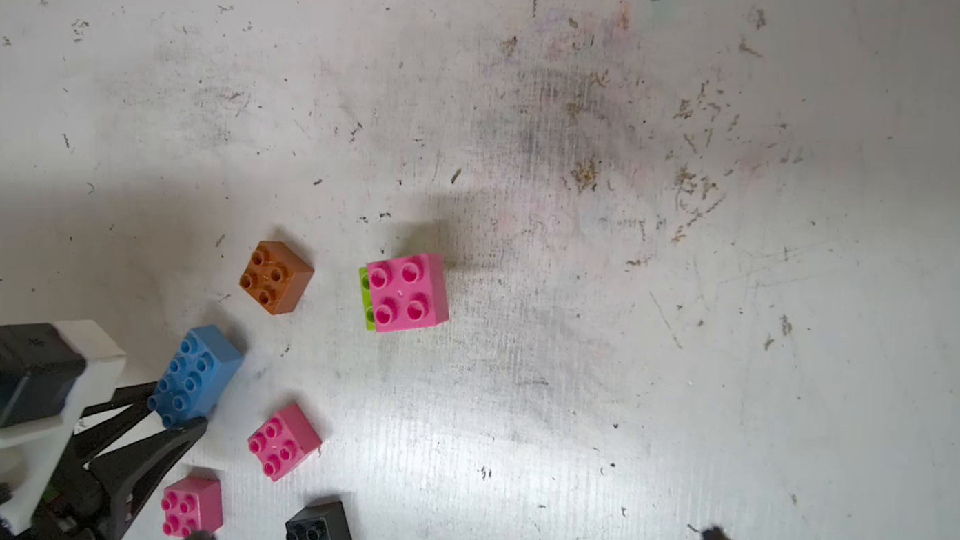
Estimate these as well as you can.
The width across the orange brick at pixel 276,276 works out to 3.8cm.
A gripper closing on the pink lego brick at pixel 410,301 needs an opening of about 3.5cm.
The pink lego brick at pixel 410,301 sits 21.4cm from the camera.
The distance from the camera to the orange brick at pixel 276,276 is 28.5cm.
